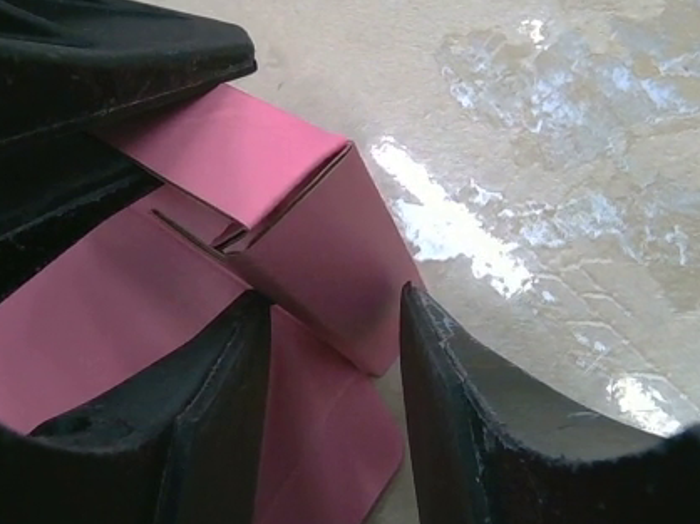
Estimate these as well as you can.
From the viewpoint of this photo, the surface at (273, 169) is 102 mm away.
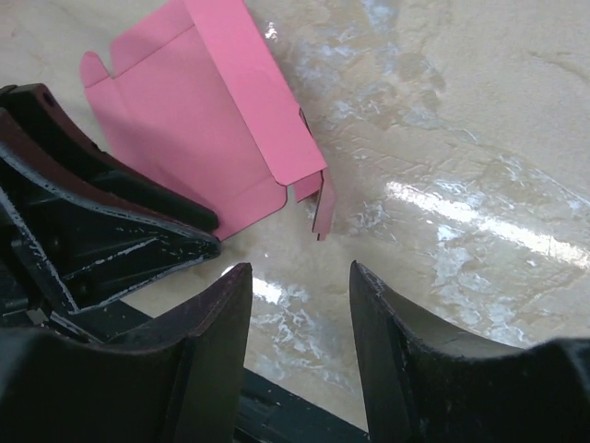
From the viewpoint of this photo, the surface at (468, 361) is 43 mm away.
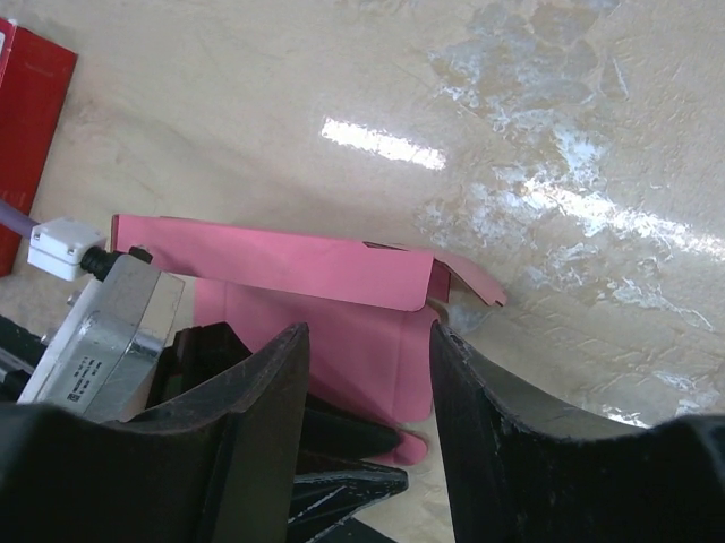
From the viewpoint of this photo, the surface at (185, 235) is 192 mm away.
